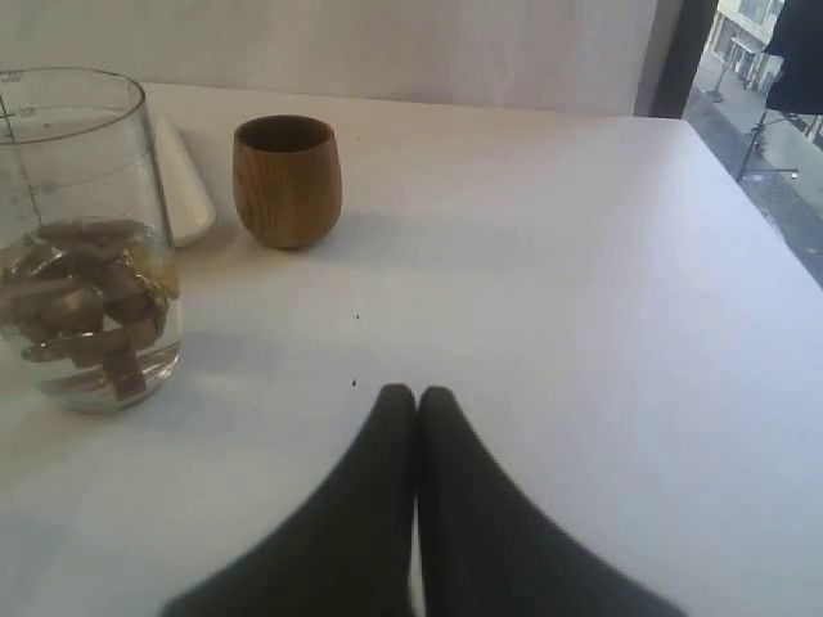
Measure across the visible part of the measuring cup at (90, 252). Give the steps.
Actual size ≈ 16.5 cm
Edge pixels: (90, 70), (90, 410)
Size in the image = 410 − 70 = 340 px
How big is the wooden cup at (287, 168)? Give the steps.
Actual size ≈ 9.5 cm
Edge pixels: (287, 116), (287, 248)
Size in the image = 248 − 116 = 132 px
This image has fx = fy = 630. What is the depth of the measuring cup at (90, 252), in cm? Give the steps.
Depth = focal length × actual size / size in the image = 630 × 16.5 / 340 = 30.6 cm
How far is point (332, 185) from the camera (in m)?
0.443
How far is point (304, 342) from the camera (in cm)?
38.2
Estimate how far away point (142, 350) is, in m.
0.317
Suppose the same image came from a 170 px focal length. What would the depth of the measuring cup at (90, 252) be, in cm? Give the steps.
Depth = focal length × actual size / size in the image = 170 × 16.5 / 340 = 8.2 cm
